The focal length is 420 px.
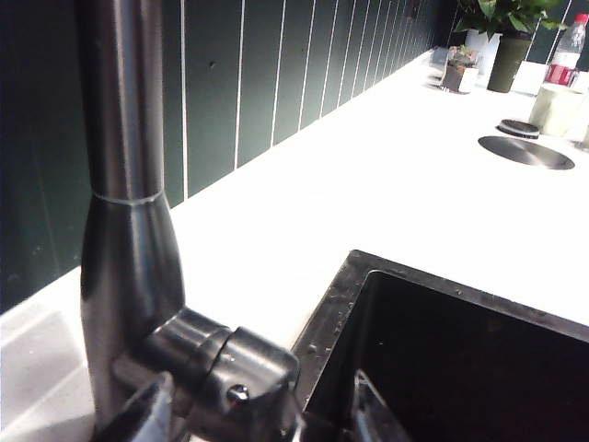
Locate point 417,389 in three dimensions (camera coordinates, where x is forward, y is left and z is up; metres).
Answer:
(0.402, -0.110, -0.160)

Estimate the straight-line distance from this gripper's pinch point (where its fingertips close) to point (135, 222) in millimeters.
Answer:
82

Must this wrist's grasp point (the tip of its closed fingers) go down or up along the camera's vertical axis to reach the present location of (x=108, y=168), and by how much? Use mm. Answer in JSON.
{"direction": "up", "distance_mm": 55}

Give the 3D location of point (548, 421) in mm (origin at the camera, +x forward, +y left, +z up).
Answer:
(365, -215, -174)

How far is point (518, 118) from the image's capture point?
100.0 centimetres

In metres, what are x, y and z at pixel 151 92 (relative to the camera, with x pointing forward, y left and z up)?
(0.133, 0.048, 0.041)

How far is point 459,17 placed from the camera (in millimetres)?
1559

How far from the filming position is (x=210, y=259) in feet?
1.194

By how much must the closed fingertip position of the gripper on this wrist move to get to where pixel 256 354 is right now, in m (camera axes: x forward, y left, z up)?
(0.063, 0.008, -0.012)

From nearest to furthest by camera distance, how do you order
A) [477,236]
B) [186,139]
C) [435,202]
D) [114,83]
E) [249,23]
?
[114,83], [186,139], [249,23], [477,236], [435,202]

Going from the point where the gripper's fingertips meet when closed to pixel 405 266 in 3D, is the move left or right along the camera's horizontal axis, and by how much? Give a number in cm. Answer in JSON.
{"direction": "right", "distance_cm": 10.4}

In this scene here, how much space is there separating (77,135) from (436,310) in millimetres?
302

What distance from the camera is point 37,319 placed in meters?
0.216

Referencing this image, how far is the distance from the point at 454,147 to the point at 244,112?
0.482m

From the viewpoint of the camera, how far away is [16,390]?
21.0 centimetres

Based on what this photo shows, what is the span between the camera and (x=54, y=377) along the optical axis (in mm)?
233

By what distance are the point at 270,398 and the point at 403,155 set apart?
1.909 ft

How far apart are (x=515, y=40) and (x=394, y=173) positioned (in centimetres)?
92.8

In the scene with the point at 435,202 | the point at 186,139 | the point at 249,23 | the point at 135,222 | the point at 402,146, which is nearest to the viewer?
the point at 135,222

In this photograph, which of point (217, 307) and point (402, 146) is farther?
point (402, 146)

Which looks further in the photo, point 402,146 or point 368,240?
point 402,146

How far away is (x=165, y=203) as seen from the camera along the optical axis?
0.158m

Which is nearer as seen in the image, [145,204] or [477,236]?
[145,204]

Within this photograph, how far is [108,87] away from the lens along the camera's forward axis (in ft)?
0.408

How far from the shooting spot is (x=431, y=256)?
41.7 cm

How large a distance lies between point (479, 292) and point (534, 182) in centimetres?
35.3
